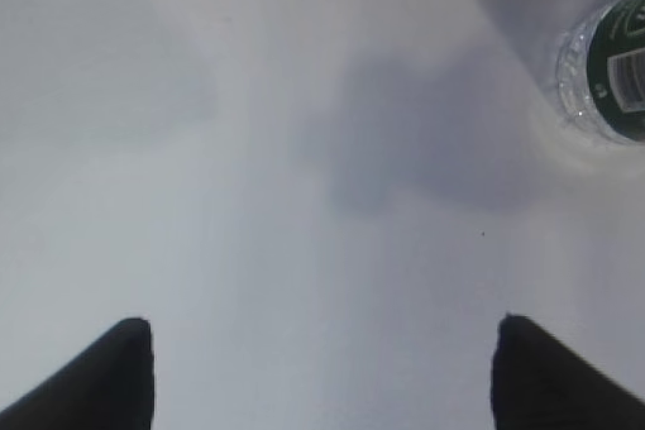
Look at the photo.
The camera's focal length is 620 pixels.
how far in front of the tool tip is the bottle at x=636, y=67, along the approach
110 mm ahead.

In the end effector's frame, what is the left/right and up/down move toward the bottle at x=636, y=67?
Move the gripper 105 mm right and 38 mm up.

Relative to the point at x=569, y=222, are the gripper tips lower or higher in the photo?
In the photo, the gripper tips appear lower than the point at x=569, y=222.

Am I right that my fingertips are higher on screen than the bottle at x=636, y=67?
No.

